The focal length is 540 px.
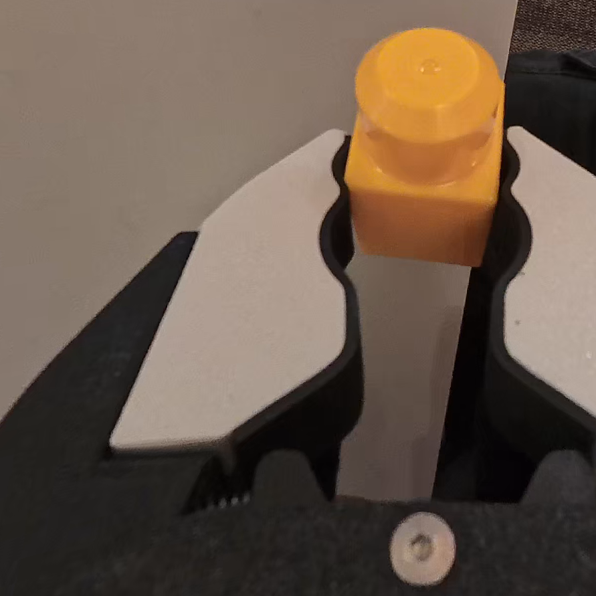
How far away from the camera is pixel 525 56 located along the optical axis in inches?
15.47

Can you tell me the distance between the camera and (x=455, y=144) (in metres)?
0.090

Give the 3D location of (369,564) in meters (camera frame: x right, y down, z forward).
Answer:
(0.007, 0.023, 0.054)

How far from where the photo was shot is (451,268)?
0.214 meters

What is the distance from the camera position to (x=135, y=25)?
270 millimetres

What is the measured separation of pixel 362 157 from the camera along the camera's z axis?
0.106 meters

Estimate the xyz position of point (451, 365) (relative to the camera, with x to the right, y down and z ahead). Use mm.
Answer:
(59, 25, 208)

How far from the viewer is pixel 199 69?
0.257 meters

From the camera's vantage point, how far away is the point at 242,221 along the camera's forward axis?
0.327ft

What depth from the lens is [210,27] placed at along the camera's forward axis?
26.1cm

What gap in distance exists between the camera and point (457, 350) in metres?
0.228

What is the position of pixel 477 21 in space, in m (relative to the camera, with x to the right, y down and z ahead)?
(0.085, -0.134, 0.231)
